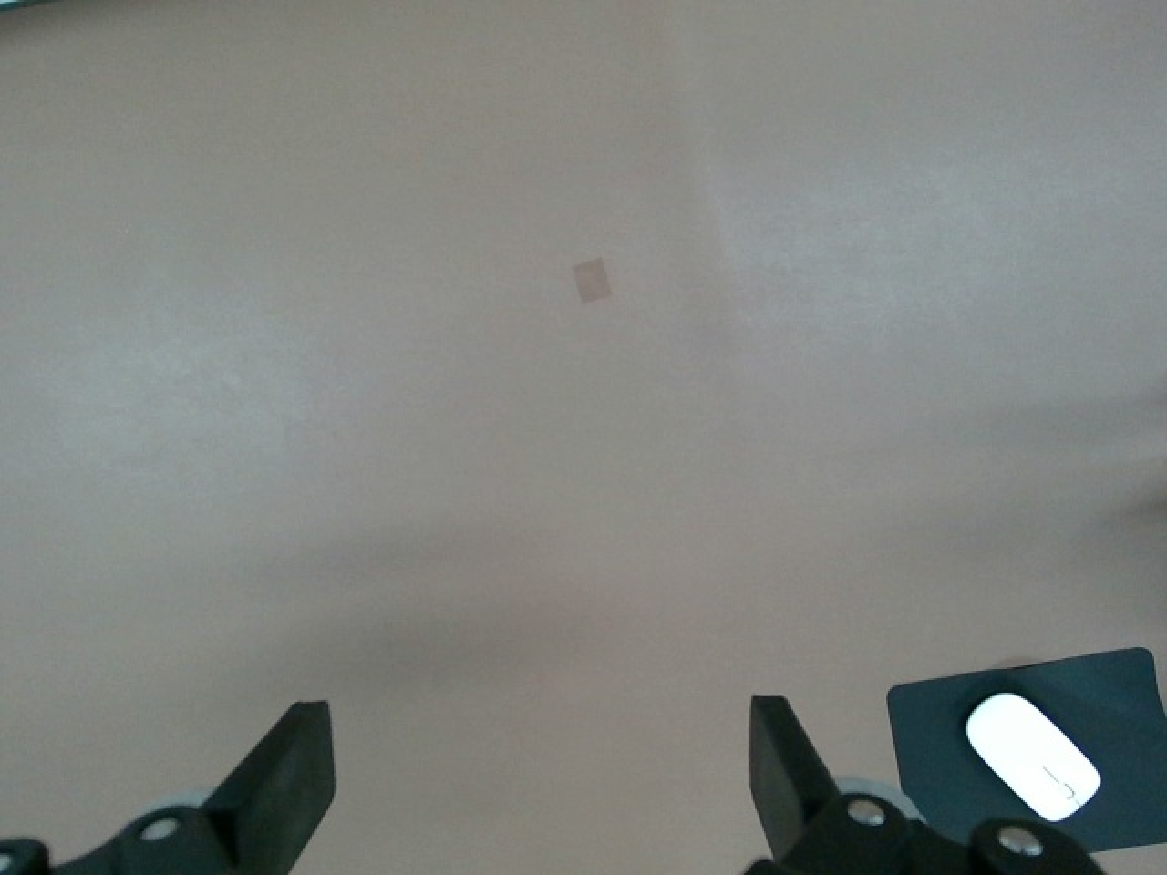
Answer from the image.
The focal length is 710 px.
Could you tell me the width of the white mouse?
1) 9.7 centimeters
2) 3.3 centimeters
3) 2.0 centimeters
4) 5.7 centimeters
4)
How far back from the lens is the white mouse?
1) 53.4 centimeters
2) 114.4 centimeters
1)
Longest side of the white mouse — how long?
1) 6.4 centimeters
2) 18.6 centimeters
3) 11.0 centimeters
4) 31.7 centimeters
3)
